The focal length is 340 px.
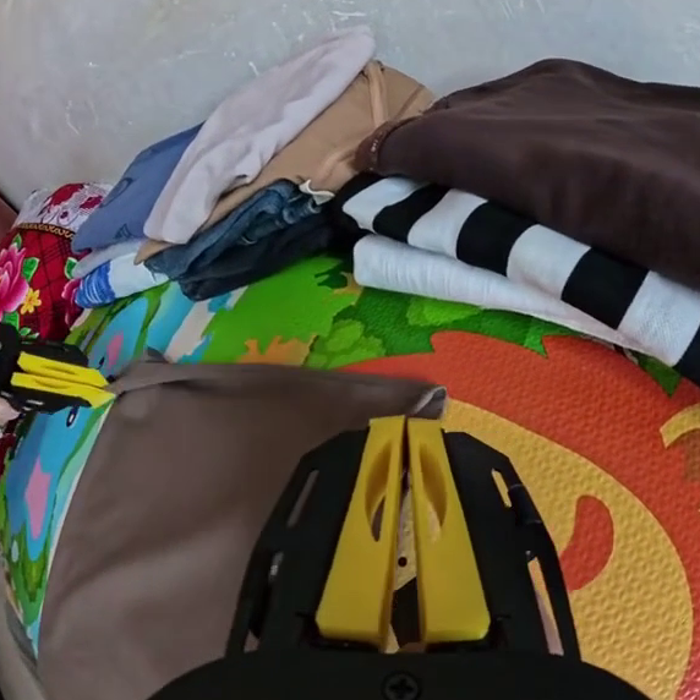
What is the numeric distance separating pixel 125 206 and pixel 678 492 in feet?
3.07

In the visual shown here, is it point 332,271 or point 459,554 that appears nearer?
point 459,554

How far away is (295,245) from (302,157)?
108 millimetres

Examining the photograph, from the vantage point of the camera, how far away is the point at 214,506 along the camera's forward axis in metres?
0.27

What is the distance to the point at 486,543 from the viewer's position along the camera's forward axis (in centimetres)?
6.3

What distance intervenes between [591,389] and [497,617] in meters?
0.21

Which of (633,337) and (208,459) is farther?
(208,459)

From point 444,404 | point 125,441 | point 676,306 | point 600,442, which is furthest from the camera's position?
point 125,441

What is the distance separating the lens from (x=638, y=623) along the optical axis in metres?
0.10

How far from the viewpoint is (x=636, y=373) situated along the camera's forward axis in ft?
0.64

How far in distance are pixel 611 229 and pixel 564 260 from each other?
36mm

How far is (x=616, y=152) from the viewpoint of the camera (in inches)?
6.67

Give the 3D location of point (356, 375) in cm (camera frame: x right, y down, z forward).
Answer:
(0.5, 2.0, 28.6)

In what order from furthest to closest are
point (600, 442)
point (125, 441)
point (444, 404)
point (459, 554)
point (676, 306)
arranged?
point (125, 441) > point (444, 404) > point (600, 442) > point (676, 306) > point (459, 554)

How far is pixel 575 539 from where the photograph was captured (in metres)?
0.15

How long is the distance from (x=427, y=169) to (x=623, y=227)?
0.518ft

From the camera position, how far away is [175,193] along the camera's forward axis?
0.41 meters

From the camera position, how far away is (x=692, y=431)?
5.95 inches

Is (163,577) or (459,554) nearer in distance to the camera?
(459,554)

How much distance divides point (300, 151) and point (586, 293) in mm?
318

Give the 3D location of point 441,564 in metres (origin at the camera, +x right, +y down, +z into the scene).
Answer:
(0.019, 0.044, 0.061)

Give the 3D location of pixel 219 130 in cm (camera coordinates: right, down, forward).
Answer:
(-21.9, -36.7, 50.2)

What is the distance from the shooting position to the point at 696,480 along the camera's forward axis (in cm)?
13.2
